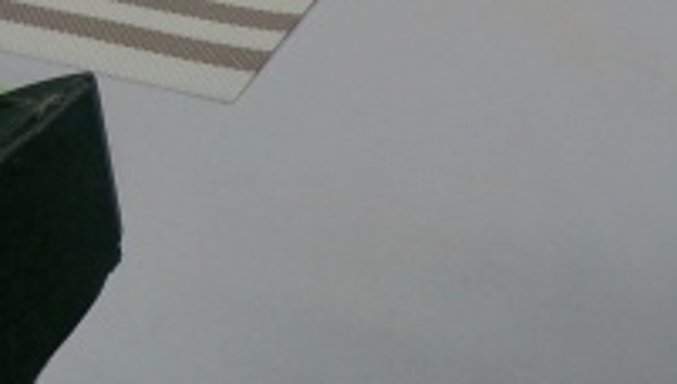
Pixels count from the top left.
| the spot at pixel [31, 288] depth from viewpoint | 7.9cm. |
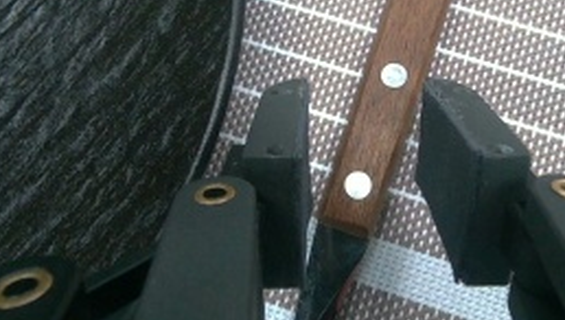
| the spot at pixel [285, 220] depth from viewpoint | 7.6cm. |
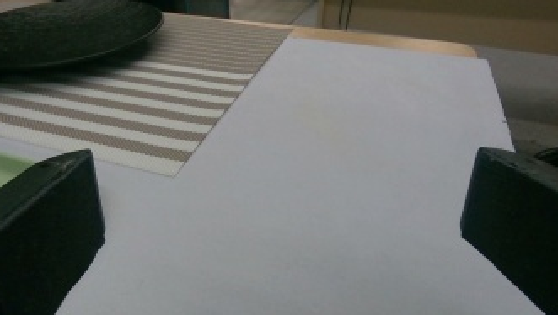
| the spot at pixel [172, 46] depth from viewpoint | 39.8cm. |
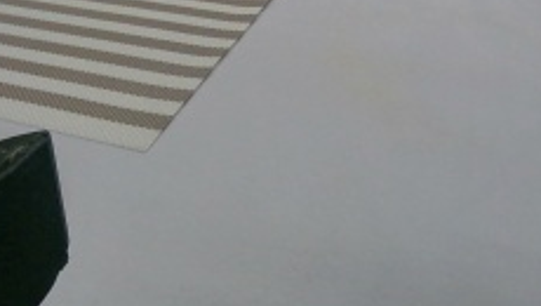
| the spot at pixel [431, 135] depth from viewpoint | 22.8cm. |
